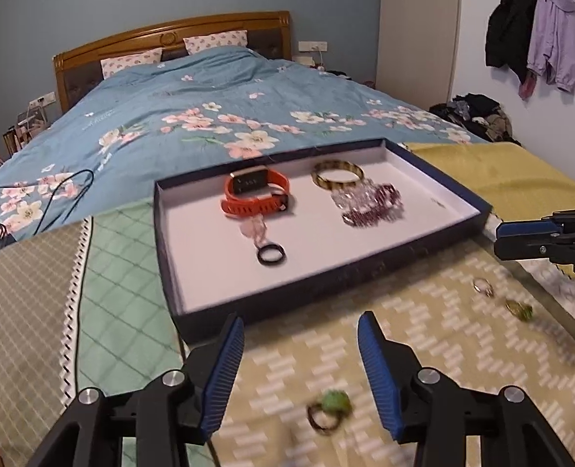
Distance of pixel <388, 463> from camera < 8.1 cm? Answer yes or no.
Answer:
No
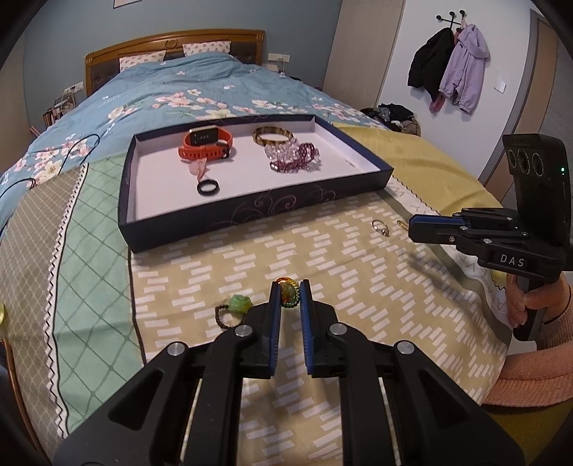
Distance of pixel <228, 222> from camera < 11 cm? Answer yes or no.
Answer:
No
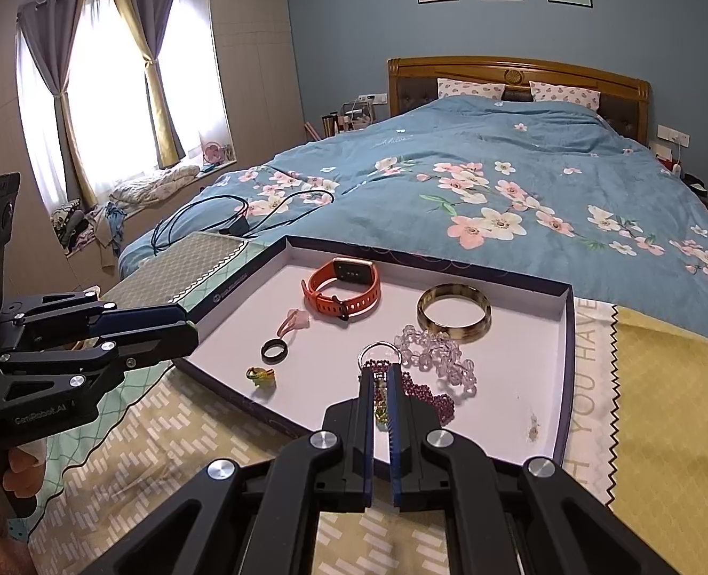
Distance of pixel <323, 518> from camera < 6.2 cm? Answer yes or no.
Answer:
No
